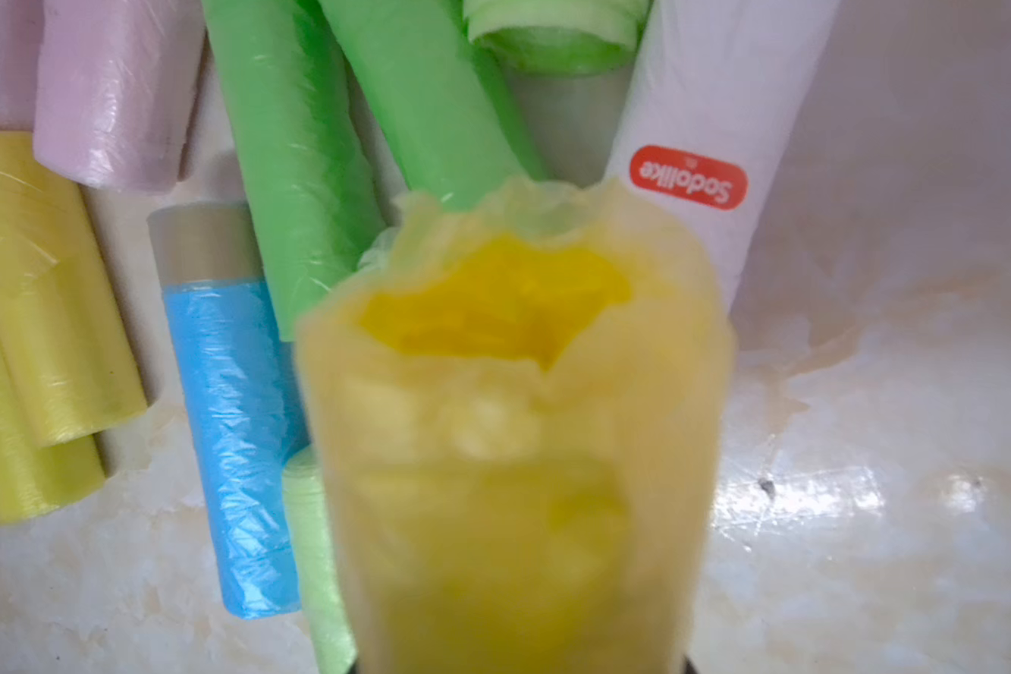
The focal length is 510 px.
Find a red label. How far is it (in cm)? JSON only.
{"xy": [679, 174], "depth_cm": 12.3}
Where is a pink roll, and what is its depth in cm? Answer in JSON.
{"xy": [124, 12], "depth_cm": 17.6}
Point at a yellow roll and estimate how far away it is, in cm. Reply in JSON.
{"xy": [12, 212], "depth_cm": 21.7}
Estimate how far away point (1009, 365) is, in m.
0.140
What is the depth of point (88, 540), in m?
0.299
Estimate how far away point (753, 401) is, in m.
0.164
